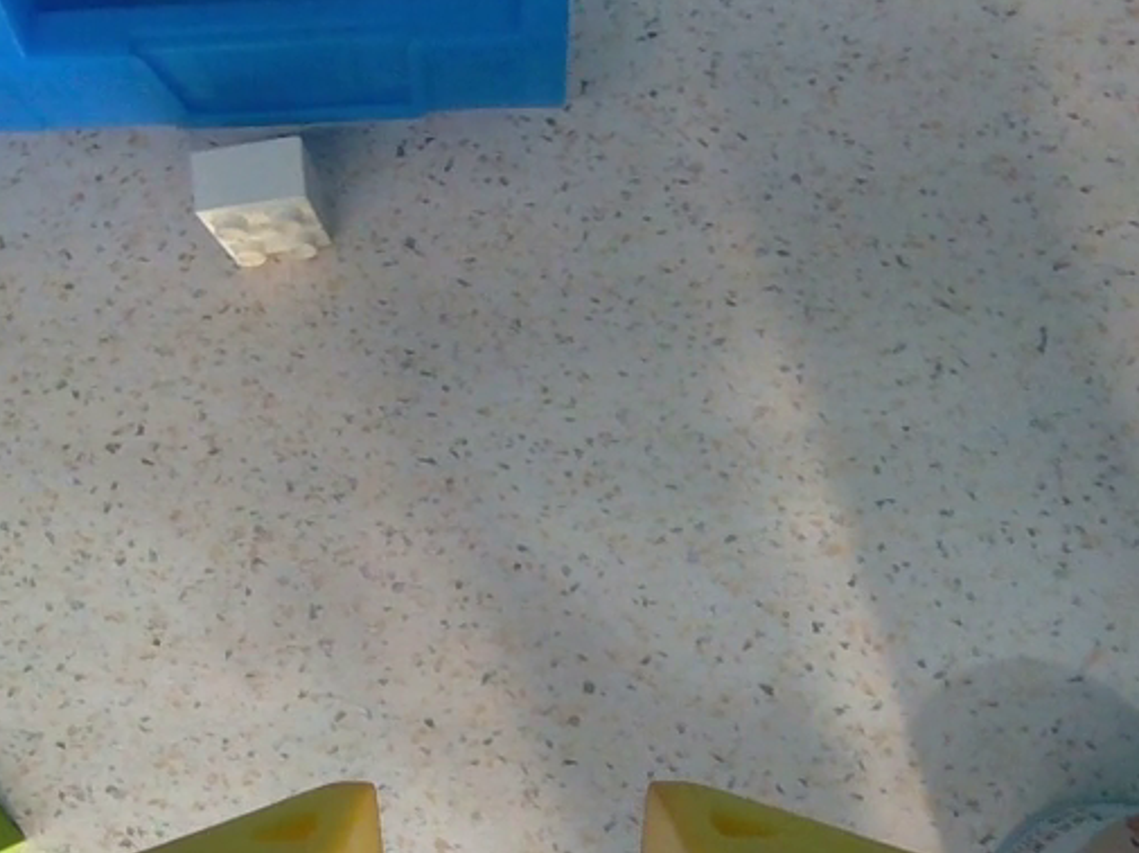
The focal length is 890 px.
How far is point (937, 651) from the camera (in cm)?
24.9
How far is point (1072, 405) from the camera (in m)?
0.257
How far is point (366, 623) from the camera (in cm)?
25.8
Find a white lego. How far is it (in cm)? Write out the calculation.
Location: (255, 197)
Endpoints: (200, 214), (316, 194)
Apparent size = √((316 - 200)² + (214 - 194)²) = 118 px
Real size ≈ 3.3 cm
Depth = focal length × real size / apparent size = 890 × 3.3 / 118 = 24.9 cm
